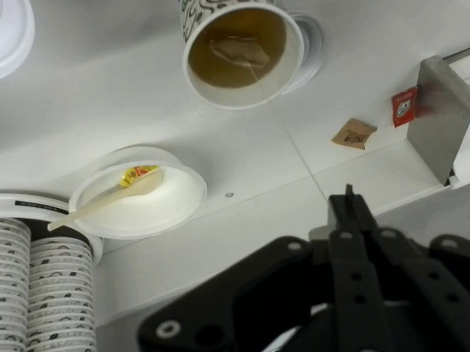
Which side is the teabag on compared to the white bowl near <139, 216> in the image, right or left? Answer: Right.
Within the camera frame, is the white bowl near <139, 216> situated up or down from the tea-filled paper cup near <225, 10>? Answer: Down.
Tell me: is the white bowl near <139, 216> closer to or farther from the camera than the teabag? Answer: Farther.
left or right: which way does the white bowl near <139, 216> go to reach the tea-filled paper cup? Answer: Right.
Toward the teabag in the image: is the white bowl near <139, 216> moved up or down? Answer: Up.
